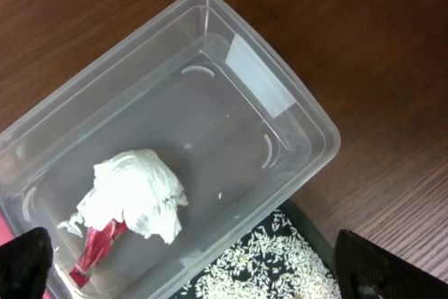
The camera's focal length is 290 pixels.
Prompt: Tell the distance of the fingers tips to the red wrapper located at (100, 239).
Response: 23.7 centimeters

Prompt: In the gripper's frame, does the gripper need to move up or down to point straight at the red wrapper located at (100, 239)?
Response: down

